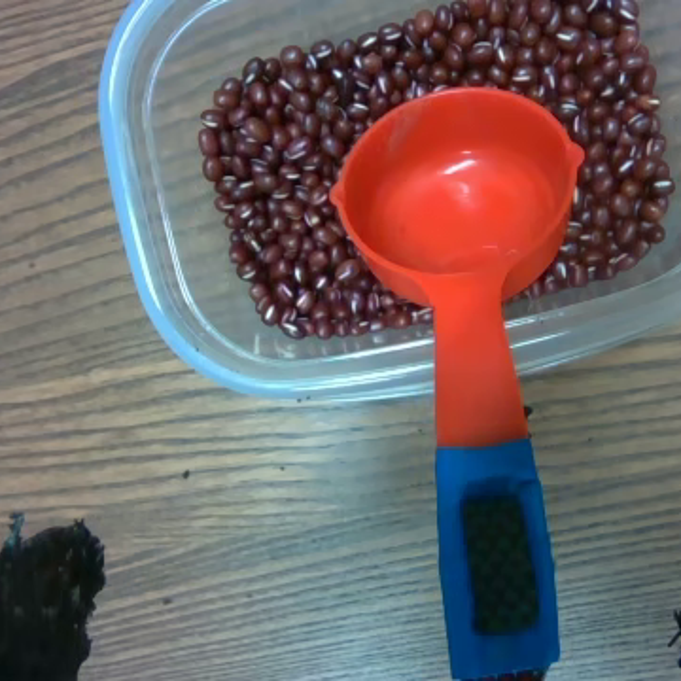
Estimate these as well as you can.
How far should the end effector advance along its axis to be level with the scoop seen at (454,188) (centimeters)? 11.5
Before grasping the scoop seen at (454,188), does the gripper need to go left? no
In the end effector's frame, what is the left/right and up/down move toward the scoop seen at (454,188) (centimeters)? 1.5 to the right, 3.5 up
